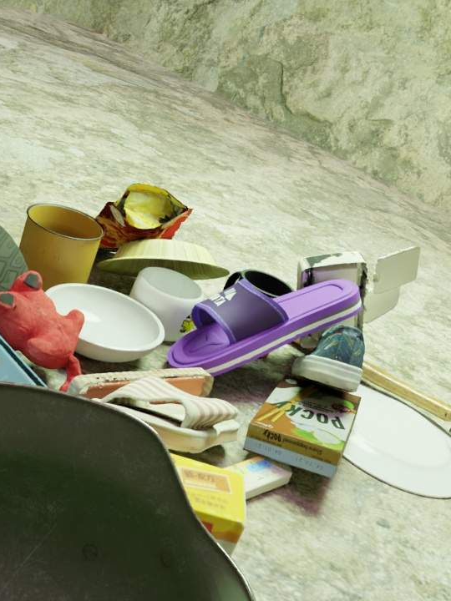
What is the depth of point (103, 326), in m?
0.90
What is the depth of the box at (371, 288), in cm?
109.4
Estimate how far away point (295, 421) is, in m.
0.87
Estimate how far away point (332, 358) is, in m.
0.95
